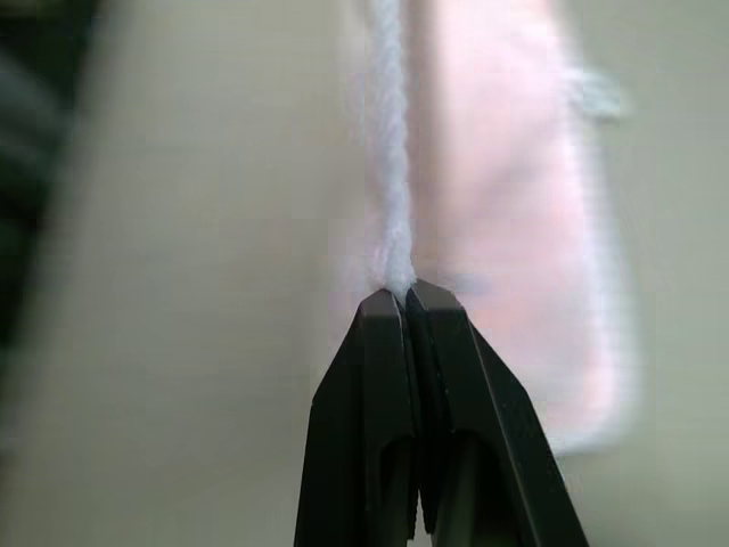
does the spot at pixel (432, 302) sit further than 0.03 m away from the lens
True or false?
True
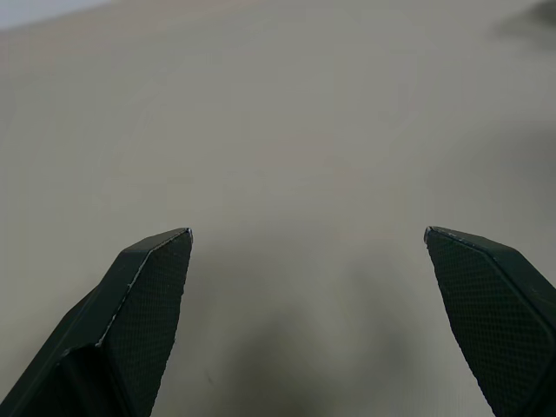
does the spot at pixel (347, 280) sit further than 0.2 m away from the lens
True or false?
False
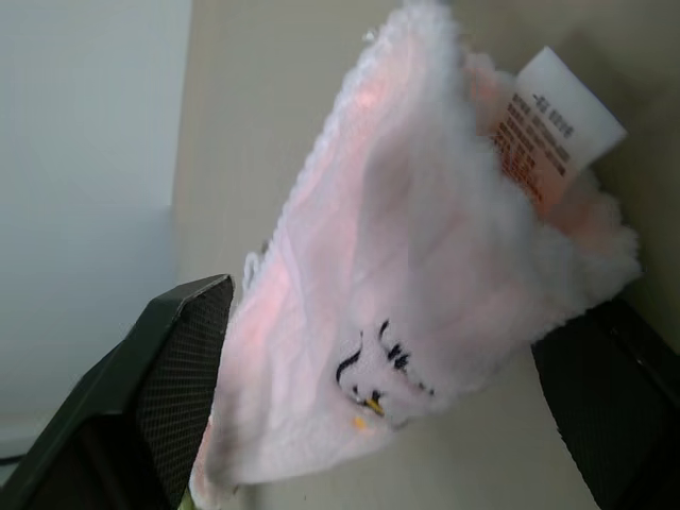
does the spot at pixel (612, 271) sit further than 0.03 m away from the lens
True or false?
True
